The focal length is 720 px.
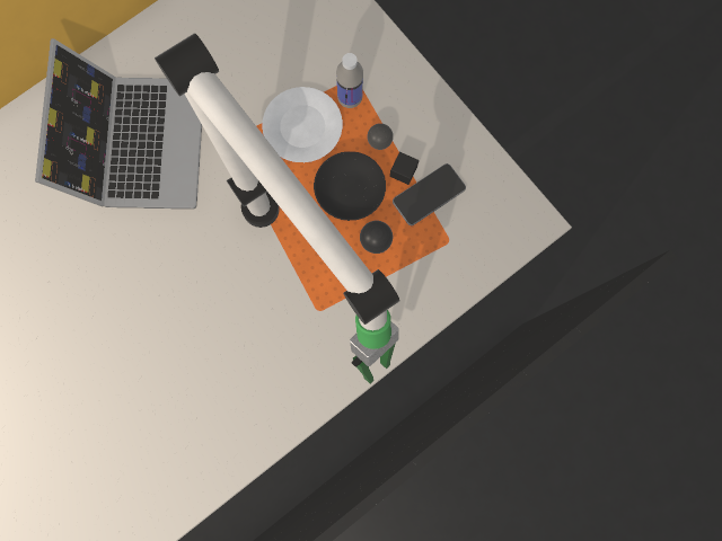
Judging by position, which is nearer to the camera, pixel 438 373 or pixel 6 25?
pixel 6 25

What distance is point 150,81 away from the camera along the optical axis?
5.268 feet

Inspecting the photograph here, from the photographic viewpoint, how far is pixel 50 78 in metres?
1.43

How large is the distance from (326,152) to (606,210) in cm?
132.8

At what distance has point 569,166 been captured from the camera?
2.55 m

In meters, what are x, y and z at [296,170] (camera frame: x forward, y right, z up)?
(1.582, -0.143, 0.220)

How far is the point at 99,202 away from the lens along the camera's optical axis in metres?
1.54

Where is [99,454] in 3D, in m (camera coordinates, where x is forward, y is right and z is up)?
(1.463, -0.534, -0.377)

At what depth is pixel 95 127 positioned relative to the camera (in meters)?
1.54

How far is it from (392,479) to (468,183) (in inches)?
26.73

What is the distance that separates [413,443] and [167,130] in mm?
859

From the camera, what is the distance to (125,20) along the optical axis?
5.383 feet

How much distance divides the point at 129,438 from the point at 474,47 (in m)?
1.87

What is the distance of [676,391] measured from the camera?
240.7 centimetres

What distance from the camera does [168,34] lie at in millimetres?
1641

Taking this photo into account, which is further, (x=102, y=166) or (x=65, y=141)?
(x=102, y=166)
